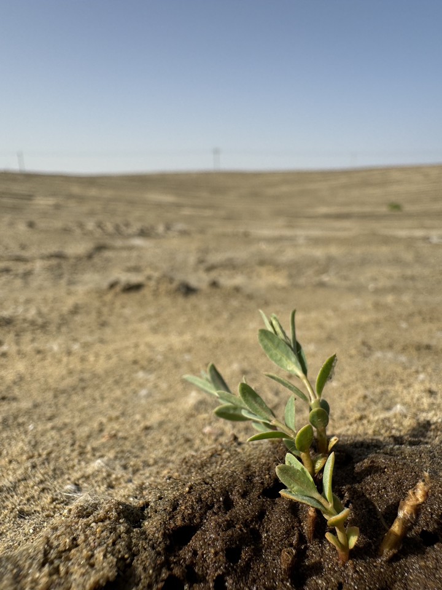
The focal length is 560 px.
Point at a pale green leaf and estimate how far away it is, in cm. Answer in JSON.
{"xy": [328, 478], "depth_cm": 11.9}
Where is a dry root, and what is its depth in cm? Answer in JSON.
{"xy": [404, 518], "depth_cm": 12.0}
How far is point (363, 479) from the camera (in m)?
0.137
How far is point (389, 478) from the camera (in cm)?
13.4
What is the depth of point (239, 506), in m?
0.132
